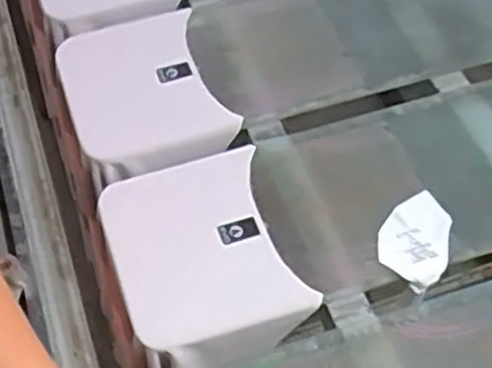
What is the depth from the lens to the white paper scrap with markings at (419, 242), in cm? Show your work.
Edges: (436, 199), (381, 264)
Actual size parallel to the image plane ≈ 8.5 cm
Size in the image = √((436 - 381)² + (264 - 199)²) = 85 px
Focal length ≈ 700 px
Distance from the camera = focal length × actual size / size in the image = 700 × 8.5 / 85 = 70.0 cm
